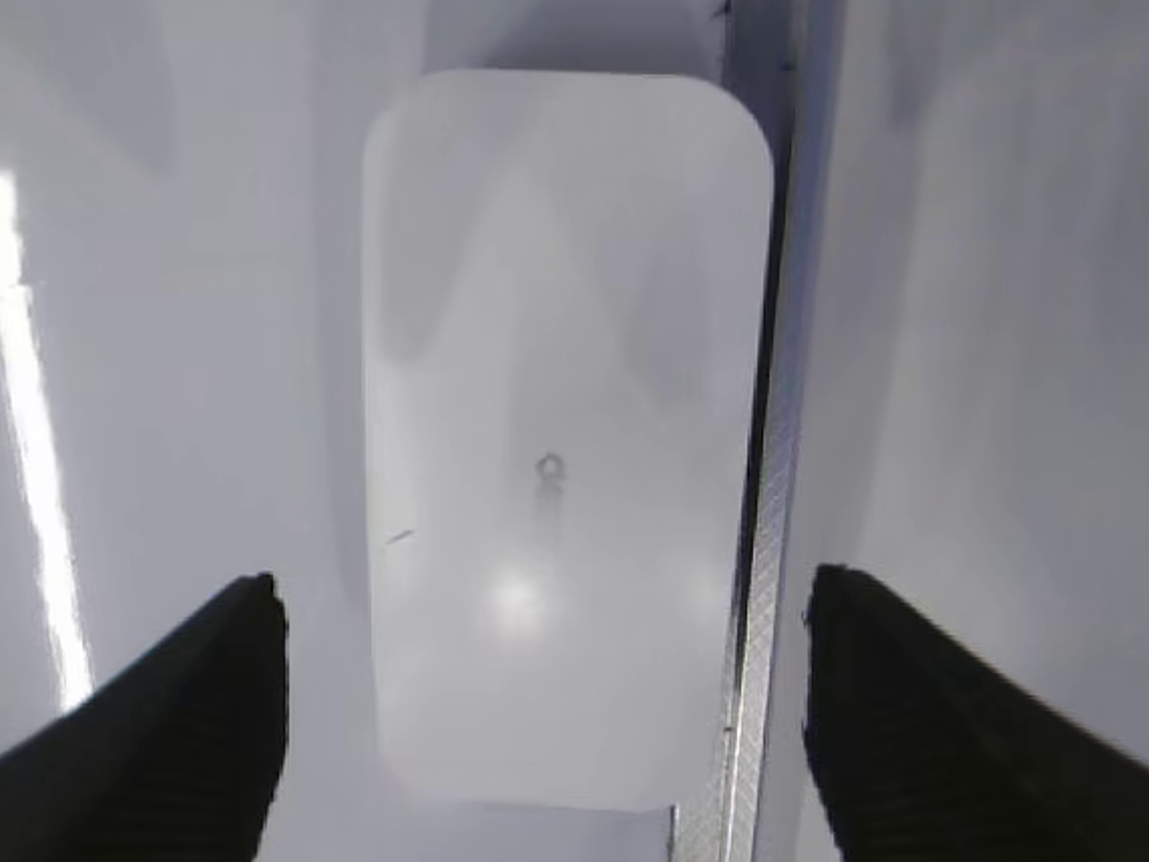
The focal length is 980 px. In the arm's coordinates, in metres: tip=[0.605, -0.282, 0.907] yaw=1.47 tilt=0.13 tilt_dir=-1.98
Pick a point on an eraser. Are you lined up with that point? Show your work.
Eraser: pixel (559, 433)
Where the gripper would land: (570, 472)
Error right in the image ≈ -0.003 m
Error up in the image ≈ 0.007 m
Image right, in the arm's axes = (cos(yaw), sin(yaw)) = (cos(1.47), sin(1.47)) = (0.101, 0.995)
Image up, in the arm's axes = (-sin(yaw), cos(yaw)) = (-0.995, 0.101)
Move = error right × image right + error up × image up = -0.003 × (0.101, 0.995) + 0.007 × (-0.995, 0.101) = (-0.007, -0.002) m
Target = tip + move = (0.605, -0.282) + (-0.007, -0.002) = (0.598, -0.284) m
Distance to move = √((-0.007)² + (-0.002)²) = 0.007 m
Lined up (within 0.02 m)? 0.007 < 0.02, so yes
